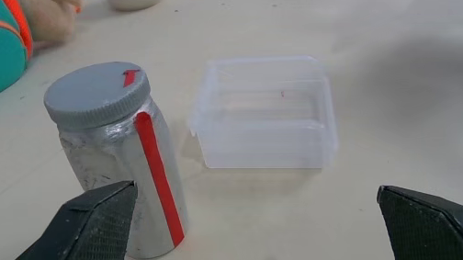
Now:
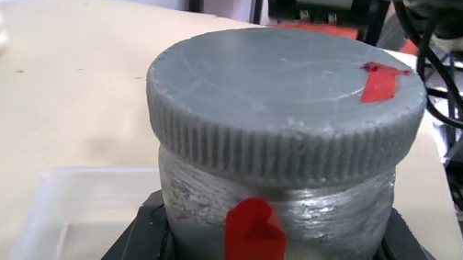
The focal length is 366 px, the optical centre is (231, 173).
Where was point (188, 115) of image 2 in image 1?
moved
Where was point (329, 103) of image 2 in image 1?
moved
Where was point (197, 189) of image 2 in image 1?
moved
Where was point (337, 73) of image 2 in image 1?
moved
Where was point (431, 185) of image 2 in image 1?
out of view
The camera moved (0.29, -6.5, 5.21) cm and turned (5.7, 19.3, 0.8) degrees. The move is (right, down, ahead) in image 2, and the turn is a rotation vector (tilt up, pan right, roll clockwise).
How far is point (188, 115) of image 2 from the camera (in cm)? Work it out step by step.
Match in image 1: it moved, so can't triangulate
Estimated depth ≈ 5.4 cm
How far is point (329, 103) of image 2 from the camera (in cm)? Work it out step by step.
Match in image 1: it moved, so can't triangulate
Estimated depth ≈ 5.7 cm
